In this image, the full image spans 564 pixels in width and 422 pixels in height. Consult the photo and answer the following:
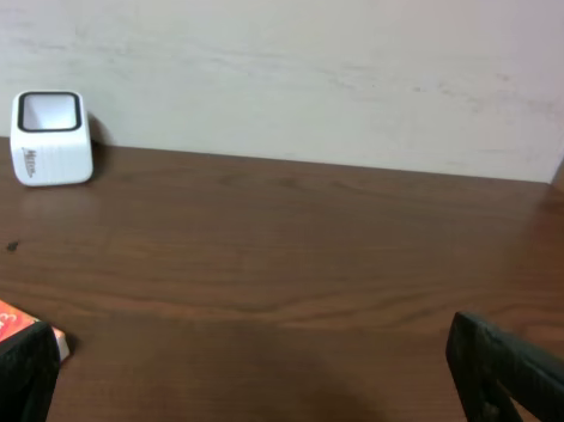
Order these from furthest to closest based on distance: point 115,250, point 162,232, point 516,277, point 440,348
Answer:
point 516,277
point 162,232
point 115,250
point 440,348

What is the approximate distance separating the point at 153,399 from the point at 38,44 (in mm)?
505

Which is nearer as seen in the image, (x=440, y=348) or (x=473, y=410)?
(x=473, y=410)

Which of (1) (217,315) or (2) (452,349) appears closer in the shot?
(2) (452,349)

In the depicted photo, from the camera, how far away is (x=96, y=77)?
1.749 ft

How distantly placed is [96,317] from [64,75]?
15.65 inches

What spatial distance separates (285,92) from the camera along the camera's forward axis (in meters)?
0.57

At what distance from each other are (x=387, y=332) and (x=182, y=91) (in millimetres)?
425

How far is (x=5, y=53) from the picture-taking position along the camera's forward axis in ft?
1.65

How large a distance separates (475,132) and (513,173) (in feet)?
0.37

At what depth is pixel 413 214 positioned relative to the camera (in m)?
0.53

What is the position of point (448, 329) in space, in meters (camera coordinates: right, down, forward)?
(0.145, 0.104, 0.354)

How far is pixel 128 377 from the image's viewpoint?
0.851 feet

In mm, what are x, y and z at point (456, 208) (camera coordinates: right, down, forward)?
(240, -3, 562)

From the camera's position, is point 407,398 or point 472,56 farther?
point 472,56

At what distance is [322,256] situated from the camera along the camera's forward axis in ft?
1.37

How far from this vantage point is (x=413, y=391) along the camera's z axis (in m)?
0.29

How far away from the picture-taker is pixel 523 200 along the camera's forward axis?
61.9 cm

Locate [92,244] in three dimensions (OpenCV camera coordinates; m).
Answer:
(-0.189, 0.034, 0.372)

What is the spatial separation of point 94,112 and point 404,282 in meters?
0.49

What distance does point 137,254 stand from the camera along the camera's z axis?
1.221 feet

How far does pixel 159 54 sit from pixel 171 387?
444 millimetres

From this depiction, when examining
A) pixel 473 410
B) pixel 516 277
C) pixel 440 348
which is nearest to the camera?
pixel 473 410
